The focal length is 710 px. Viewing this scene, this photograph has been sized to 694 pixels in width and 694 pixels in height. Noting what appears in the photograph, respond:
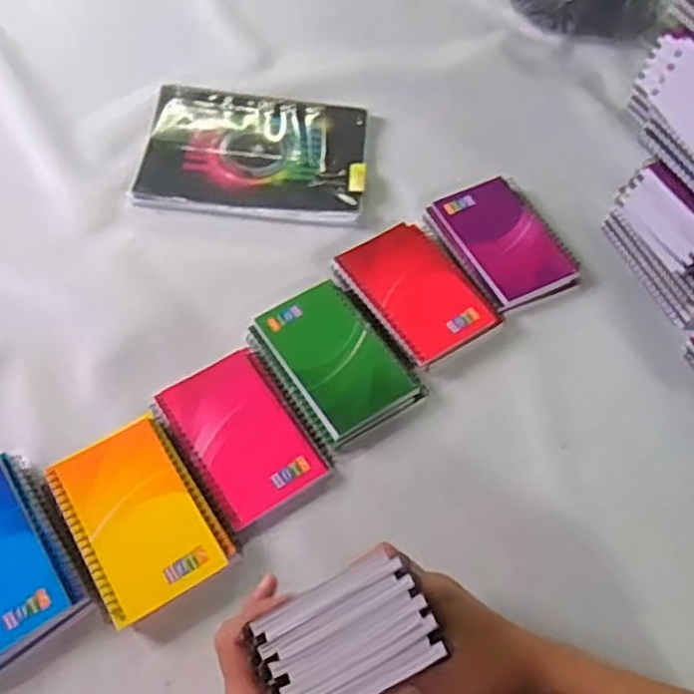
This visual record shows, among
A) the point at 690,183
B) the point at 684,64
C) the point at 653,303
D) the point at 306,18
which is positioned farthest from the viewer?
the point at 306,18

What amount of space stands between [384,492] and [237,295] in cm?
21.8

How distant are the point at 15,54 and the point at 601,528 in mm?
741

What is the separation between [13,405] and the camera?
0.564 meters

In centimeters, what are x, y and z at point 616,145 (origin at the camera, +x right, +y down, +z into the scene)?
(28.0, -21.0, 74.1)

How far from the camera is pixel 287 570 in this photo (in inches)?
19.96

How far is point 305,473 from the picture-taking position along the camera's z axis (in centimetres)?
53.9

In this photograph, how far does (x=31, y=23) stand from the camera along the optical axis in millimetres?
782

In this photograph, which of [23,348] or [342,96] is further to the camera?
[342,96]

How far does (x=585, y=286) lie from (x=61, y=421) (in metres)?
0.462

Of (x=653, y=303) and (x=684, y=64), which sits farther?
(x=653, y=303)

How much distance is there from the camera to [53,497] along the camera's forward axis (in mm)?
516

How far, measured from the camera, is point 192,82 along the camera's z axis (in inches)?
29.68

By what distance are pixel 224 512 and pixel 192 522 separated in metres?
0.027

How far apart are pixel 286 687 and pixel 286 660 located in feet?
0.041

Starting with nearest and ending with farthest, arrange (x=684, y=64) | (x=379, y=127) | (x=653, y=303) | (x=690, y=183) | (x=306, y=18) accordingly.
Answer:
(x=684, y=64), (x=690, y=183), (x=653, y=303), (x=379, y=127), (x=306, y=18)

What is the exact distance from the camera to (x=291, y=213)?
0.676 metres

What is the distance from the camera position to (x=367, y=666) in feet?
1.202

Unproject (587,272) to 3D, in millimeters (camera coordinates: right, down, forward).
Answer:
(221, -68, 654)

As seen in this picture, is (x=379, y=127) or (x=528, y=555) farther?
(x=379, y=127)

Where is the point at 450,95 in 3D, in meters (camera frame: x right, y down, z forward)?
(0.110, -0.269, 0.762)

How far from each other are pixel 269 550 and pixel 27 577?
0.533 ft

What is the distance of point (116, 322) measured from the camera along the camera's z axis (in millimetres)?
610
